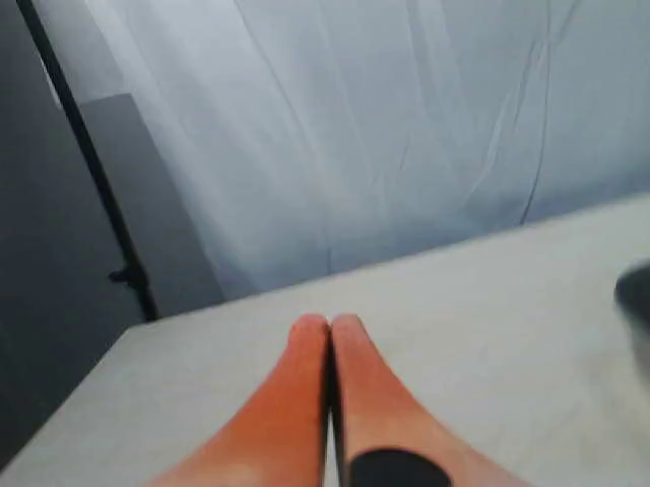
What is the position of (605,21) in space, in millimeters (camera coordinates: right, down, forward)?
(354, -250, 634)

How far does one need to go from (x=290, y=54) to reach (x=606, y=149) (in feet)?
1.47

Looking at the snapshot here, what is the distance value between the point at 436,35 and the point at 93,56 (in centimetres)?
46.5

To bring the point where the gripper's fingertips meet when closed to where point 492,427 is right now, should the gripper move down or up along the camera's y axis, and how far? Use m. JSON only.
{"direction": "down", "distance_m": 0.124}

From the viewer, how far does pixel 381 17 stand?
0.65m

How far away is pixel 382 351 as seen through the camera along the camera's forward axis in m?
0.51

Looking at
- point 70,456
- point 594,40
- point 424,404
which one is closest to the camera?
point 424,404

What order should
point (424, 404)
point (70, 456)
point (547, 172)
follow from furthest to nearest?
point (547, 172) → point (70, 456) → point (424, 404)

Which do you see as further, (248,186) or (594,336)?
(248,186)

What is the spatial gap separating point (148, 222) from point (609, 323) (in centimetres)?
62.3

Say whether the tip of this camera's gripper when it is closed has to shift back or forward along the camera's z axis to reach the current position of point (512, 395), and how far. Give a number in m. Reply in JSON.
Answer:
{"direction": "forward", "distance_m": 0.285}

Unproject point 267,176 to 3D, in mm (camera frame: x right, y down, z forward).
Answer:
(-82, -66, 736)

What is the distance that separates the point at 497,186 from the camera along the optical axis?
0.72 m

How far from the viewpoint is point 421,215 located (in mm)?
738

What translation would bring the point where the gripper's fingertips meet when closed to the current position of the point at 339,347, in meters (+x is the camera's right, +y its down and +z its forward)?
(0.001, -0.007, -0.022)

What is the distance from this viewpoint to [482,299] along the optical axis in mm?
541

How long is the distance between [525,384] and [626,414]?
73mm

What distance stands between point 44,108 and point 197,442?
0.55m

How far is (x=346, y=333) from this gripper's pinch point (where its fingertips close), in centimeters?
1.8

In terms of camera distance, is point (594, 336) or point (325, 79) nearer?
point (594, 336)

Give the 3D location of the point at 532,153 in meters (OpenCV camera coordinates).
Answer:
(0.290, -0.093, 0.698)

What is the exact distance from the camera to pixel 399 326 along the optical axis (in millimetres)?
542

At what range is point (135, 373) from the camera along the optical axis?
0.62 m

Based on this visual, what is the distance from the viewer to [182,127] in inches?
28.37

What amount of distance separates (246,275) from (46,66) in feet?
1.34

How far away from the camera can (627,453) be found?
0.33 metres

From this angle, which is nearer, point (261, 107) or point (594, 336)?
point (594, 336)
